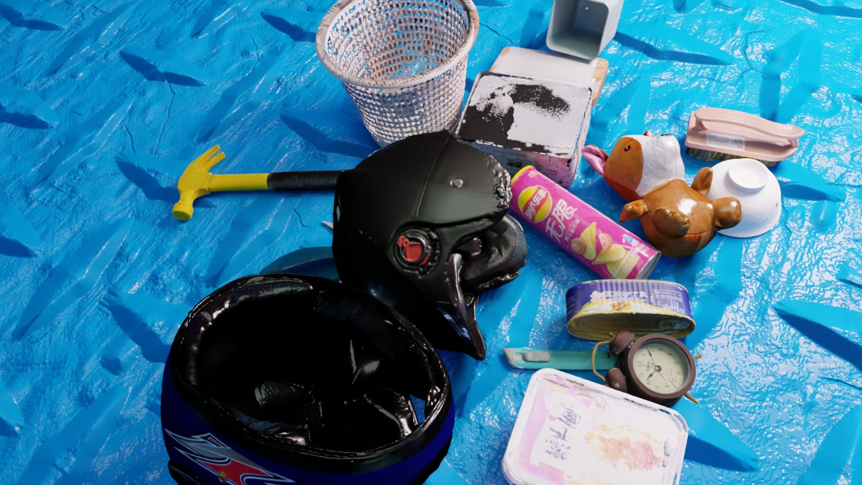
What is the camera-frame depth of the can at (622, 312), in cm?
74.7
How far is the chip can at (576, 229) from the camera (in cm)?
81.8
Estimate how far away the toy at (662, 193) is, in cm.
81.6
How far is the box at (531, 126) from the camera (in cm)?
94.2
